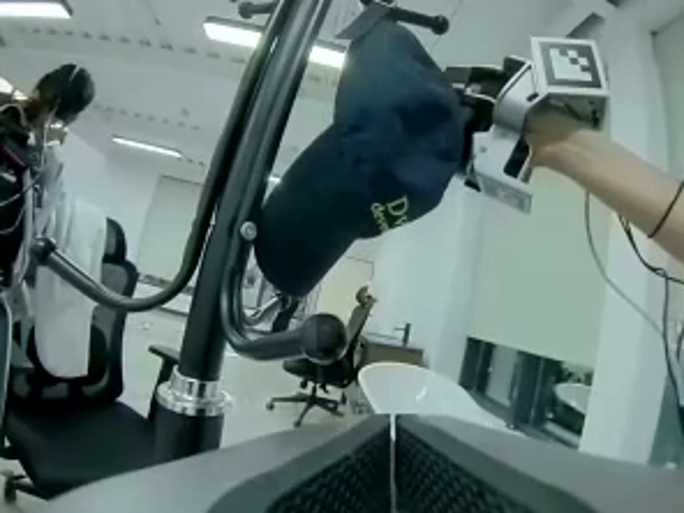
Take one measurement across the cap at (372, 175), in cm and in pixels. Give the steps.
Real span ~ 10.3 cm
Endpoints: (313, 142), (432, 209)
Span in the image = sqrt((432 - 313)**2 + (209 - 142)**2) = 137 px
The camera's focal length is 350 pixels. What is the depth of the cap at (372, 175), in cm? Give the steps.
Depth = focal length * real span / span in the image = 350 * 10.3 / 137 = 26.3 cm
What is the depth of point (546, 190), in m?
2.331
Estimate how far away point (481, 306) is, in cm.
281.7
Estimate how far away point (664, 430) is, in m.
1.130
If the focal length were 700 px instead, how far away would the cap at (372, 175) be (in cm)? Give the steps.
Depth = focal length * real span / span in the image = 700 * 10.3 / 137 = 52.6 cm
